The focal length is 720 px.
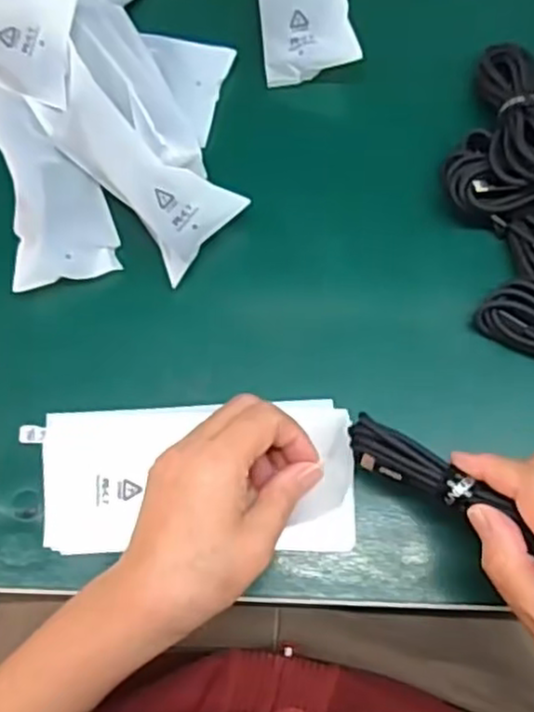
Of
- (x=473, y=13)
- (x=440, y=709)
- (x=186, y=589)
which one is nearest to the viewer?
(x=186, y=589)

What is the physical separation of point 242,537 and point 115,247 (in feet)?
0.647

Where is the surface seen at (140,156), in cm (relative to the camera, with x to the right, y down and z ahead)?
(-7.0, -10.9, 41.2)

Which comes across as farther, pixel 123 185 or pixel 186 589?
pixel 123 185

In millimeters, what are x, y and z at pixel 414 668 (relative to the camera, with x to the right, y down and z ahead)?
(88, 186, 413)

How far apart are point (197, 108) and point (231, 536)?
26.3cm

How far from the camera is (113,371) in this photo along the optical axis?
0.419 metres

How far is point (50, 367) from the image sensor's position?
16.29 inches

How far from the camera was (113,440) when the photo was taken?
0.405m

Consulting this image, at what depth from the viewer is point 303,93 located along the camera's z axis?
1.534 feet

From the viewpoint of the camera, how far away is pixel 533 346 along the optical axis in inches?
16.07

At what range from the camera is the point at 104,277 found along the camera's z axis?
16.88 inches

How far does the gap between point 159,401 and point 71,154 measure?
15.3 centimetres

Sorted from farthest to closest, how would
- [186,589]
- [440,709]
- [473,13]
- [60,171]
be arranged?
[473,13]
[60,171]
[440,709]
[186,589]

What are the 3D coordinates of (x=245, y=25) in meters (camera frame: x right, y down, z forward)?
(-0.014, -0.206, 0.476)

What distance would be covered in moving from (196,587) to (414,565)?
131 millimetres

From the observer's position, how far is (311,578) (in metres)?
0.379

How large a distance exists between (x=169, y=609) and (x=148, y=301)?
189 mm

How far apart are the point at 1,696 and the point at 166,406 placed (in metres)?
0.174

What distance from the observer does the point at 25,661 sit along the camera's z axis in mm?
318

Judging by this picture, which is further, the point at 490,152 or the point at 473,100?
the point at 473,100

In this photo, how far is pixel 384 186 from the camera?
449 mm

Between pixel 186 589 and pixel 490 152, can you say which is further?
pixel 490 152
